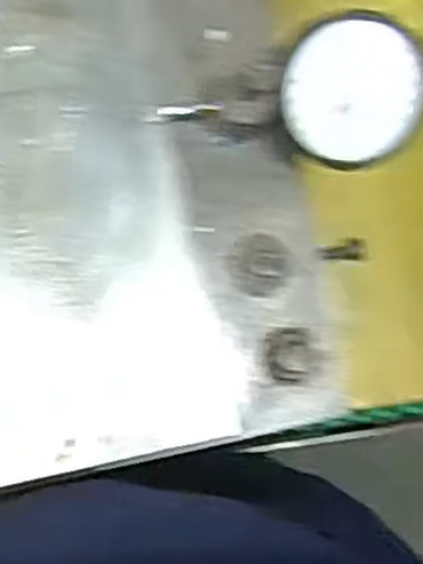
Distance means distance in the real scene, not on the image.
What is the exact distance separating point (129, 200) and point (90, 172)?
0.059 feet

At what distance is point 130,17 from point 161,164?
0.186 feet

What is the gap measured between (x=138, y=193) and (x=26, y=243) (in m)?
0.046

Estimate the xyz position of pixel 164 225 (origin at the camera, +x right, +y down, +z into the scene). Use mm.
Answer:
(-18, -21, 320)

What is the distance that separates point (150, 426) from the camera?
1.028 feet

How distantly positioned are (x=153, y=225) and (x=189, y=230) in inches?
0.55

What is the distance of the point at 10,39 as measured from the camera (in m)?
0.313

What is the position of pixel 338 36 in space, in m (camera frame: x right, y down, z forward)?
(0.044, -0.086, 0.299)

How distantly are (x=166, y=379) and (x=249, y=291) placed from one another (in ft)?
0.155

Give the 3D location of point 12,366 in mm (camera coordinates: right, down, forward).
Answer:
(-74, 31, 310)

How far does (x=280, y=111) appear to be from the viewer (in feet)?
1.000

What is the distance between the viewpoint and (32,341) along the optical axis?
0.310 m

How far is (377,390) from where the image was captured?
49.4cm

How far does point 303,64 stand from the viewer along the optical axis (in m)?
0.300

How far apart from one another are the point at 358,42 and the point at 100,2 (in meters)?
0.097

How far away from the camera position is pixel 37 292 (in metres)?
0.310

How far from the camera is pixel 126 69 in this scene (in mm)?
319

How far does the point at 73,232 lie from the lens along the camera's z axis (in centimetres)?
31.2
